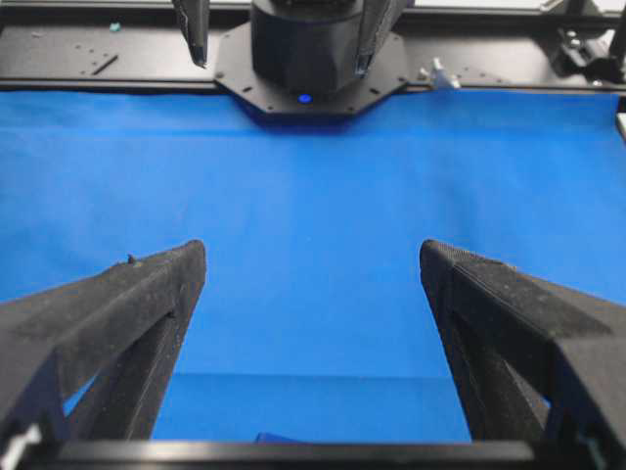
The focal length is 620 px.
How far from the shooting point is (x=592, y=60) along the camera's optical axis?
705mm

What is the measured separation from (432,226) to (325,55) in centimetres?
20.0

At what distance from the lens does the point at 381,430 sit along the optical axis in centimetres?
40.7

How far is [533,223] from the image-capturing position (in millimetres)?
541

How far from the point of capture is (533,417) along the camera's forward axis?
123mm

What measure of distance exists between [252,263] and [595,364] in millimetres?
424

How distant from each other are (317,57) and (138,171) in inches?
7.99

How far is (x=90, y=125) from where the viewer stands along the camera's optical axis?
0.619m

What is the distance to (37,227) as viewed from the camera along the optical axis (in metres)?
0.529

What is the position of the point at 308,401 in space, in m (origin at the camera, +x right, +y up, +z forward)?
(0.004, -0.116, 0.421)

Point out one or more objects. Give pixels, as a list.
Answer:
- block [266,439]

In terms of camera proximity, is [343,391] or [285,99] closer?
[343,391]

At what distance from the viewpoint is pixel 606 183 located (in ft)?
1.889

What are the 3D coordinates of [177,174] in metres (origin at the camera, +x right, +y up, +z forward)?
(-0.115, 0.052, 0.575)

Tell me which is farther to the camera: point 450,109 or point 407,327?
point 450,109

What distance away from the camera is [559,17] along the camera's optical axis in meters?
0.762

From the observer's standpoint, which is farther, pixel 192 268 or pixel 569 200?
pixel 569 200

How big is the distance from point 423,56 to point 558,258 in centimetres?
31.6
